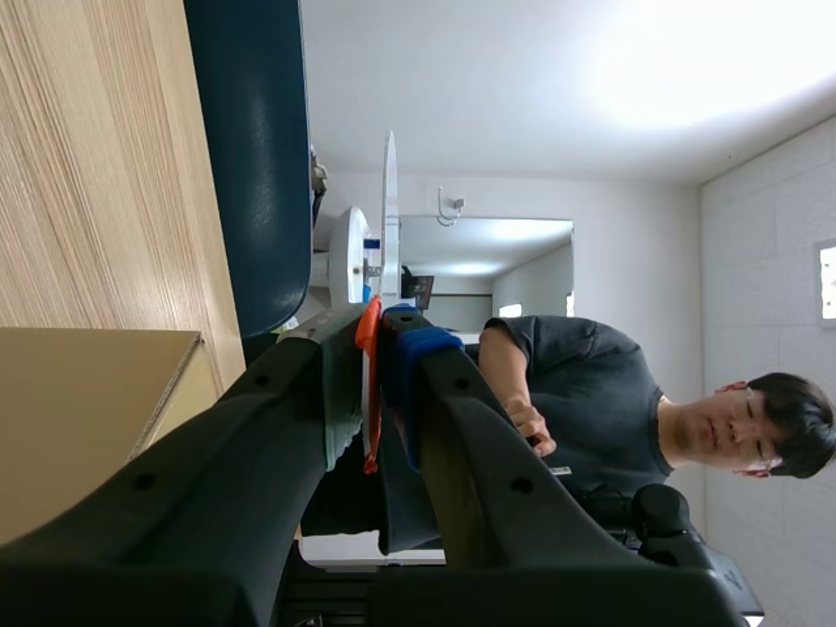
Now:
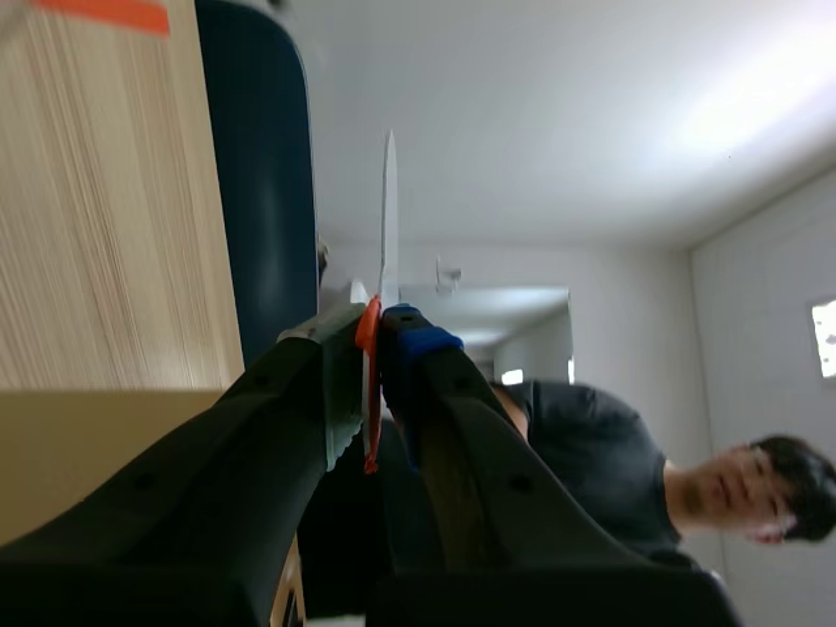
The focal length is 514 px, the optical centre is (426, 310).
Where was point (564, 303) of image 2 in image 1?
[568, 236]
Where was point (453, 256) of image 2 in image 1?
[455, 186]
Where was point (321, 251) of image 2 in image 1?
[319, 177]
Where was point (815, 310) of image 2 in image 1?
[824, 252]
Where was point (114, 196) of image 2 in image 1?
[66, 101]
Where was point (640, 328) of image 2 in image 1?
[643, 264]
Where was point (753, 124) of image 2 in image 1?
[783, 47]
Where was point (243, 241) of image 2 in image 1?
[228, 160]
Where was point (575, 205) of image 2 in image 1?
[585, 134]
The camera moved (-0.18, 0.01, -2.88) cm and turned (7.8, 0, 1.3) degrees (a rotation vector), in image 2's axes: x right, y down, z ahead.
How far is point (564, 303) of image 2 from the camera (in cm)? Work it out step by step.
Same point in image 1: (568, 236)
Lens distortion: small
With the camera's turn undone = (568, 236) rotated by (-7.8, 0, -1.3) degrees = (566, 303)
Parallax in x = 566 − 564 = 2 px, too small to triangulate
Depth by eye ≈ 271.7 cm
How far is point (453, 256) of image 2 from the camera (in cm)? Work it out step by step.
Same point in image 1: (455, 186)
Lens distortion: small
With the camera's turn undone = (455, 186) rotated by (-7.8, 0, -1.3) degrees = (452, 258)
Parallax in y = 258 − 256 = 2 px, too small to triangulate
Depth by eye ≈ 269.6 cm
